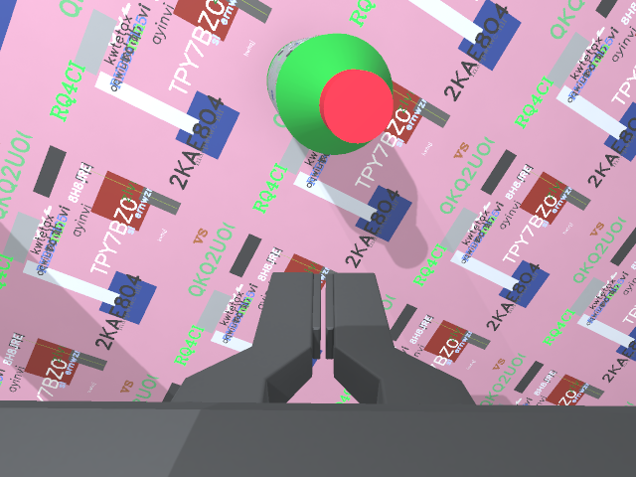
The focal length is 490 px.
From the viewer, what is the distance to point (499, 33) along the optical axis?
37.4 centimetres

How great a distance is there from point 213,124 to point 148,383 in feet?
0.786

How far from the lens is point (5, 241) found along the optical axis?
0.377 m

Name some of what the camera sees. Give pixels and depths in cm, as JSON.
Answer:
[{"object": "bottle", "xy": [343, 97], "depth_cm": 20.3}]

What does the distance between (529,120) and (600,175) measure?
0.090 meters

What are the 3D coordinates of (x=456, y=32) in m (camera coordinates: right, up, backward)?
(0.105, 0.156, -0.370)

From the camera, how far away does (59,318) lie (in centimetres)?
40.6

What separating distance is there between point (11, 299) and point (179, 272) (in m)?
0.134

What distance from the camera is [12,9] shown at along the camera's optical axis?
323 millimetres

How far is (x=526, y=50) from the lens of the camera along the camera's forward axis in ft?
1.253

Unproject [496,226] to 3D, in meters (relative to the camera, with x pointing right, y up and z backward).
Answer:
(0.159, 0.011, -0.434)

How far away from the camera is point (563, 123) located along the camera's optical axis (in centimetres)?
40.8

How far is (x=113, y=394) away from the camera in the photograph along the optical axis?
1.440ft

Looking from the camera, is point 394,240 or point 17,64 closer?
point 17,64

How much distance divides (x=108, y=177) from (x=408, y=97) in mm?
239

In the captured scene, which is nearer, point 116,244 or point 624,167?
point 116,244

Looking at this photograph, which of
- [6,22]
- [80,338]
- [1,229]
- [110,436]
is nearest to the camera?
[110,436]

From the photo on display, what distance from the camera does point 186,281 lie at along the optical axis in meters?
0.410
